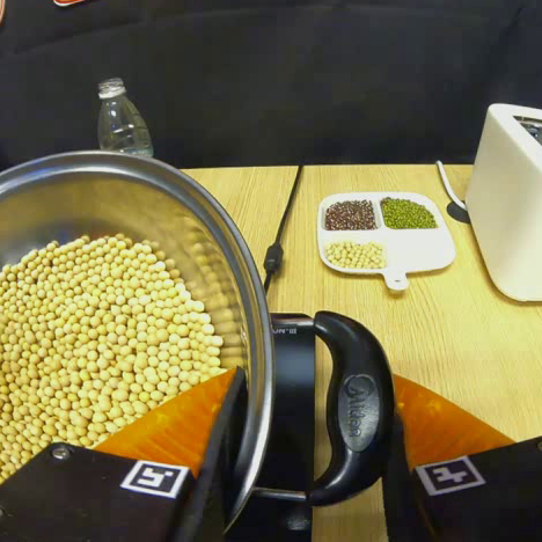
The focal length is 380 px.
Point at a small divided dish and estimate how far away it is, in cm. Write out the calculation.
Location: (416, 247)
Edge pixels: (317, 242), (452, 242)
Size in pixels = 452 - 317 = 135 px
Physical size ~ 15.5 cm
Depth = focal length * physical size / size in pixels = 380 * 15.5 / 135 = 43.6 cm
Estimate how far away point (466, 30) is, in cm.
49.4
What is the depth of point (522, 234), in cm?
29.5
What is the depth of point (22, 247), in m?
0.218
